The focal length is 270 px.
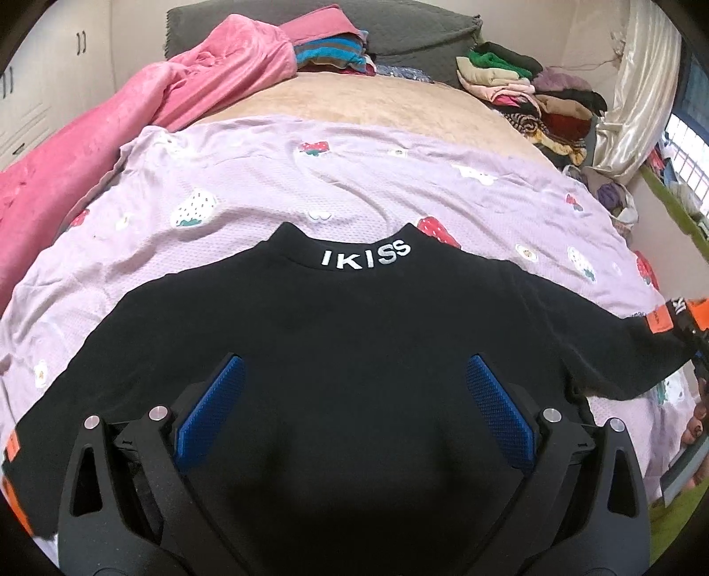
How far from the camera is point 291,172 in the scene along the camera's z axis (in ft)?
1.17

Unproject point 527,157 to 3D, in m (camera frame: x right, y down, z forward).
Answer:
(0.532, -0.380, 0.648)

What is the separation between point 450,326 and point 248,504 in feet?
0.69

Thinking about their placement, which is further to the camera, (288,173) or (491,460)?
(288,173)

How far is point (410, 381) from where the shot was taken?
0.19 metres

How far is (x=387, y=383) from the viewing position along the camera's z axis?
0.19 m

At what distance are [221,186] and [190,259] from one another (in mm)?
121

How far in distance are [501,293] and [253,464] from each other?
0.878 ft

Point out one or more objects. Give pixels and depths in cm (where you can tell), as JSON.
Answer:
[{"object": "grey pillow", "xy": [399, 31]}, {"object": "white wardrobe", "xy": [48, 84]}, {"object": "black long-sleeved sweater", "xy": [354, 336], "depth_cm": 20.6}, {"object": "rumpled pink fleece blanket", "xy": [132, 124]}, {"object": "lilac strawberry-print bed sheet", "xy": [248, 186], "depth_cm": 31.8}]

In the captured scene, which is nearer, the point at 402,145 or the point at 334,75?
the point at 402,145

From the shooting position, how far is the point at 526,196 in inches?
17.03

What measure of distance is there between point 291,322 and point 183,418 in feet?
0.46

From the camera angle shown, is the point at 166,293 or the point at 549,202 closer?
the point at 166,293

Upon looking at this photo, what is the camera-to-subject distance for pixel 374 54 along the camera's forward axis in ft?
4.18

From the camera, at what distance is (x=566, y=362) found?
20.7 centimetres

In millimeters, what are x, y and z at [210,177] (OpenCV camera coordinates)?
(-195, -143, 315)

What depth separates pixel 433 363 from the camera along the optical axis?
0.660 ft

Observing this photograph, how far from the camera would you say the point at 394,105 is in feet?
2.50
